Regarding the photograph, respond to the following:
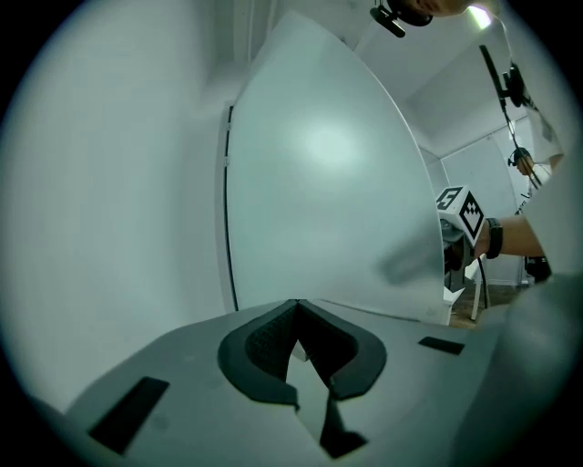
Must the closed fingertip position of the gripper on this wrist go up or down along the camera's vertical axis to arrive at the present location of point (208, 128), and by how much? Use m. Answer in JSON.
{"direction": "up", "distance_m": 0.828}

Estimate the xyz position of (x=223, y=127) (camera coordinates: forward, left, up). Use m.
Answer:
(0.815, 0.523, 0.790)

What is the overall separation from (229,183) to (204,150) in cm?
31.7

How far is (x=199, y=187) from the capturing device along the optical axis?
74.0cm

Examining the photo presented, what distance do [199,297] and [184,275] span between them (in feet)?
0.51

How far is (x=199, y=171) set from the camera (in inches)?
29.32

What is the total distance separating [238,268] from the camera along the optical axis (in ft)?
2.53

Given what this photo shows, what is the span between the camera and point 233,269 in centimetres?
78.1

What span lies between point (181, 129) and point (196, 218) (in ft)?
2.02

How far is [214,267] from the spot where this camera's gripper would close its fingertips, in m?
0.78

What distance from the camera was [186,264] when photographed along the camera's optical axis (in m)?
0.65

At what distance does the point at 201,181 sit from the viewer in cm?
74.6

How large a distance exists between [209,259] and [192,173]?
557 mm

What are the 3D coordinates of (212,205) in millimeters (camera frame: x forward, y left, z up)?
(759, 492, 166)

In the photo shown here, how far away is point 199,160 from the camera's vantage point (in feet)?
2.46

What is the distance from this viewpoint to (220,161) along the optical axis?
0.80 m

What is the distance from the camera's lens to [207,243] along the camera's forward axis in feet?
2.38

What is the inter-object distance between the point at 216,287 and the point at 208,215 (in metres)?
0.43

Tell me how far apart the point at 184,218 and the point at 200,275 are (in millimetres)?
341

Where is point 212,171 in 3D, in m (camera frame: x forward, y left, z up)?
(0.773, 0.523, 0.394)

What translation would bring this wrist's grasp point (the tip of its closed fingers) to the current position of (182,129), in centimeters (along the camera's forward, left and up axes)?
(51.8, 73.5, 72.8)
